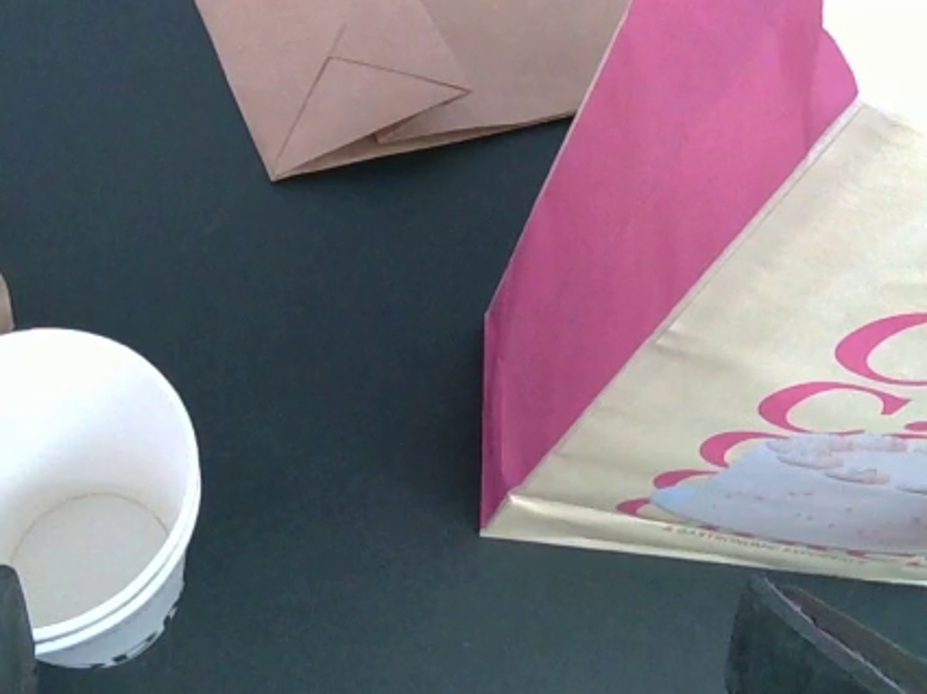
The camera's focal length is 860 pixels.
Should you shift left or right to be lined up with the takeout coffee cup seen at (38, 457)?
left
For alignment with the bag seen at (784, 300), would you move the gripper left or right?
right
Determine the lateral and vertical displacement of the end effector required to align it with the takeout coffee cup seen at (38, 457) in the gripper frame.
4.7in left, 3.7in down
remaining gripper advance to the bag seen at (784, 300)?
3.6in
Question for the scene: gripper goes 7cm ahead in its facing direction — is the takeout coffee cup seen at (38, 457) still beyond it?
yes
